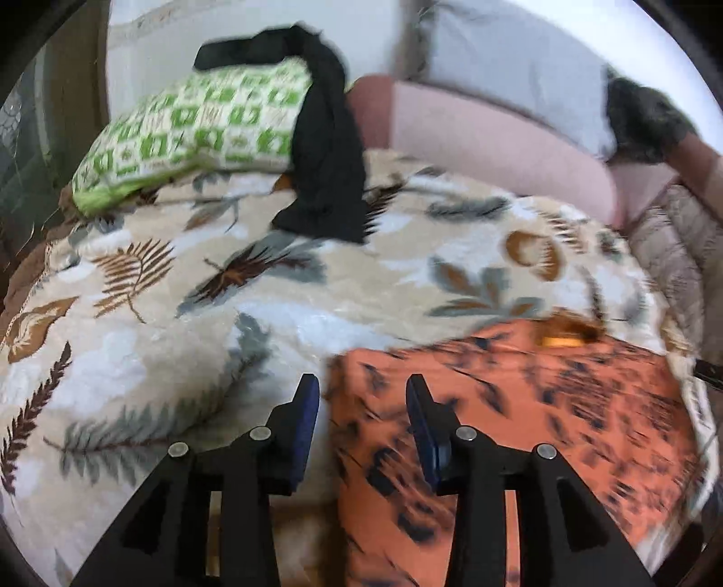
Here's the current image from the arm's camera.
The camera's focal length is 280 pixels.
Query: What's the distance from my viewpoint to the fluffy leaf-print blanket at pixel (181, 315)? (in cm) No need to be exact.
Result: 21
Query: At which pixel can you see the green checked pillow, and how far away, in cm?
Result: (195, 126), 27 cm
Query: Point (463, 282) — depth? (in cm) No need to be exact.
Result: 30
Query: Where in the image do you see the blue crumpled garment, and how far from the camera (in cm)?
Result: Blue crumpled garment not found.
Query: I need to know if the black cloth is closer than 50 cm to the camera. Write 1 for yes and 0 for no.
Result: 1
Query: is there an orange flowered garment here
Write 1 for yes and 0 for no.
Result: 1
